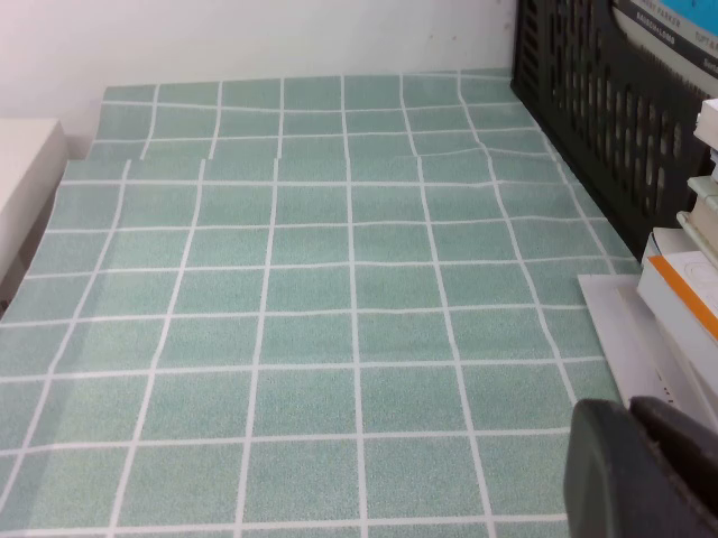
Judging from the image, how far is pixel (411,147) from pixel (318,46) (meters)? Format: JSON Answer: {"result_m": 0.131}
I'd like the distance from the camera to pixel (73,451). Report lengths in meters. Format: JSON Answer: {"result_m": 0.296}
How far back from the lens is pixel (318,46) (meters)? Format: JSON Answer: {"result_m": 0.556}
Could you figure out which of pixel (366,31) and pixel (21,247) is farther away? Format: JSON Answer: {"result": "pixel (366,31)"}
What's the range from the camera to pixel (411,147) (meters)? Format: JSON Answer: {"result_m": 0.496}
